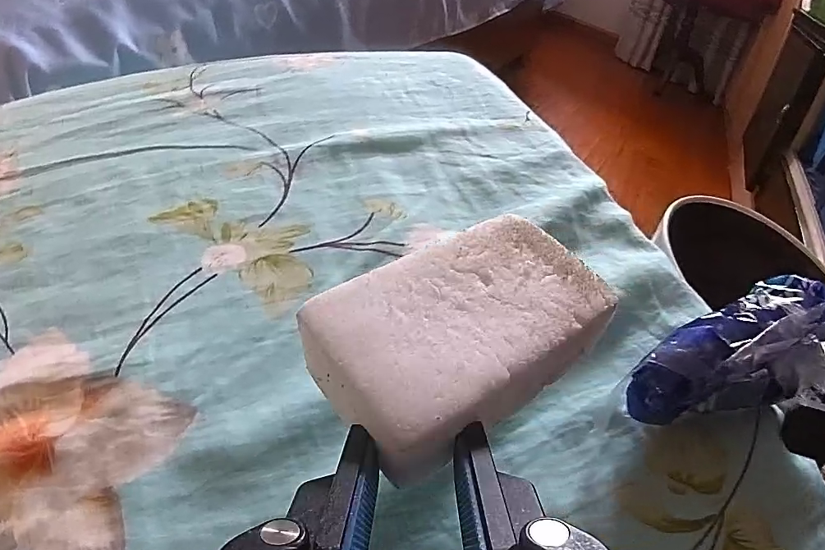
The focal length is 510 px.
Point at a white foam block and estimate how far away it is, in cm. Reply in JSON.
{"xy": [452, 338], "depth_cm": 11.9}
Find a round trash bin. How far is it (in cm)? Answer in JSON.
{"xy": [707, 240], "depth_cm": 34.4}
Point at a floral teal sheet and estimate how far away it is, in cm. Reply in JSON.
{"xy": [107, 231], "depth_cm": 20.1}
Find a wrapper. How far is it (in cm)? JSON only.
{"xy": [731, 363], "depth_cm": 14.1}
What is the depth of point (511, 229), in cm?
14.6
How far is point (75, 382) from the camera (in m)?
0.15
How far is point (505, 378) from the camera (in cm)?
11.3
